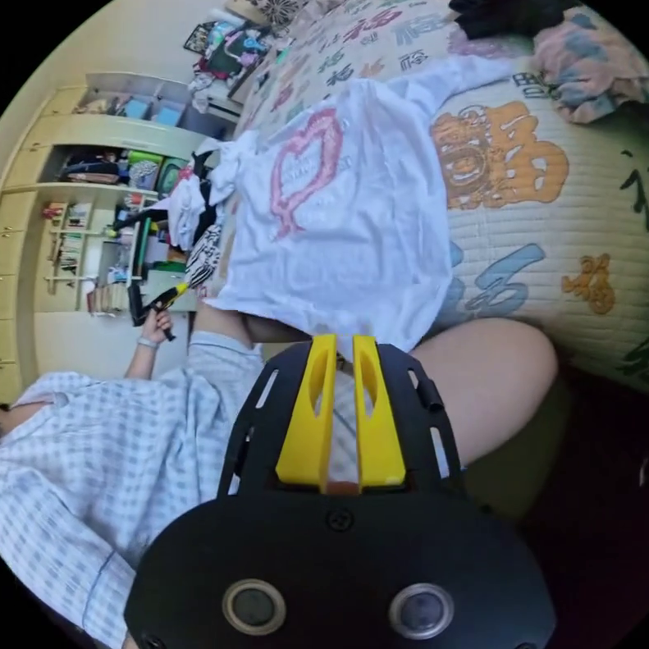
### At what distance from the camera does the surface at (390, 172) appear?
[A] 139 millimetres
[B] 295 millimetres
[B] 295 millimetres

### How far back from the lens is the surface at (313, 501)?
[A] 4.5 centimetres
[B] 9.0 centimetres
[A] 4.5 centimetres

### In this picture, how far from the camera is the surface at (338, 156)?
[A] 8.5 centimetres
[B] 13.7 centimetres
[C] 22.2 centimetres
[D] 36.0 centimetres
[D] 36.0 centimetres

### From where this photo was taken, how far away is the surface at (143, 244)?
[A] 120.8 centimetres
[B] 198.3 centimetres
[B] 198.3 centimetres

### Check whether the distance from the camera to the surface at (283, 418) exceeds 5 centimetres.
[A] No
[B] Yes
[B] Yes

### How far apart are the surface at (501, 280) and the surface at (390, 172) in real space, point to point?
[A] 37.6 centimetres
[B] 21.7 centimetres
[B] 21.7 centimetres

